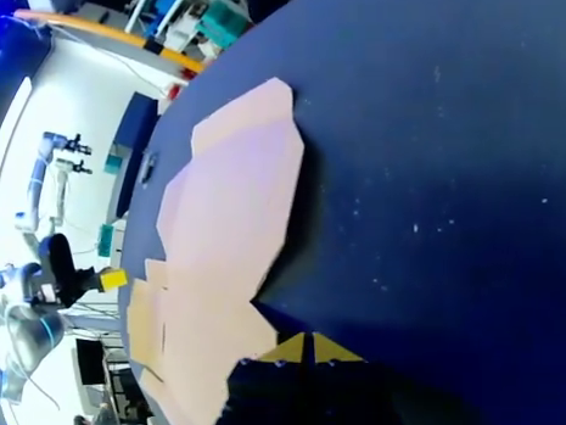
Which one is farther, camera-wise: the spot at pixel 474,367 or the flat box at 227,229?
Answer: The flat box at 227,229.
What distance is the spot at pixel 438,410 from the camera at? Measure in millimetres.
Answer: 67 millimetres.
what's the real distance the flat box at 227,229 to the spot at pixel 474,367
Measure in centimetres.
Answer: 20 centimetres.
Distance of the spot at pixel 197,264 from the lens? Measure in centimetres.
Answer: 24 centimetres.
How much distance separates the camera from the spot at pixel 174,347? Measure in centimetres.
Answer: 25 centimetres.
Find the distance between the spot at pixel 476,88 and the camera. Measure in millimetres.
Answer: 91 millimetres.
